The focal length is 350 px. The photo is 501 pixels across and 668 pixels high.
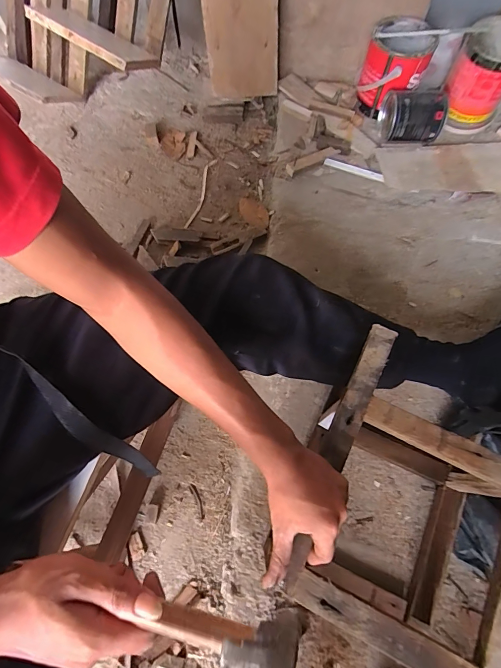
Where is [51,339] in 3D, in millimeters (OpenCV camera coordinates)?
(-223, 7, 391)

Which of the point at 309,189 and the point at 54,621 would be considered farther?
the point at 309,189

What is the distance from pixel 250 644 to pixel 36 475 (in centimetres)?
26.4

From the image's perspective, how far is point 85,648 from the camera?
0.241 metres

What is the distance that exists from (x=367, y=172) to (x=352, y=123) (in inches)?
6.78

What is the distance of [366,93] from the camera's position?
0.906 metres

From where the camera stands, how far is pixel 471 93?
0.899 meters

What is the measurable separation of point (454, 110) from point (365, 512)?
3.347 ft

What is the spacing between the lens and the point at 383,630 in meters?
0.355

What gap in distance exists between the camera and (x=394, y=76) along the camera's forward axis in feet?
2.774

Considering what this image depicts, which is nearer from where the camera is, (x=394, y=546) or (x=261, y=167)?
(x=394, y=546)

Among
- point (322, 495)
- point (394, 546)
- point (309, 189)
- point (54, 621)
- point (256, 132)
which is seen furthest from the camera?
point (256, 132)

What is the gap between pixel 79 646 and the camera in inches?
9.49

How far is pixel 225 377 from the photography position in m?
0.359

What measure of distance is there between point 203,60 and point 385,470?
1.188 metres

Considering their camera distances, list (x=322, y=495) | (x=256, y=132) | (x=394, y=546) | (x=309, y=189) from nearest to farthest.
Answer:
1. (x=322, y=495)
2. (x=394, y=546)
3. (x=309, y=189)
4. (x=256, y=132)

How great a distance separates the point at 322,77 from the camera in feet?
3.241

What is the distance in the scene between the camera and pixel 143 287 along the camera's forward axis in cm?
32.2

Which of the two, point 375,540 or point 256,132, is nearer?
point 375,540

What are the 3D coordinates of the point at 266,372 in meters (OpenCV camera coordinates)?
(0.025, 0.062, 0.560)

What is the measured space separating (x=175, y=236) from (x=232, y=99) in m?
0.470

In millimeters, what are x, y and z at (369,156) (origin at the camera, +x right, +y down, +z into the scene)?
(299, -444, 879)
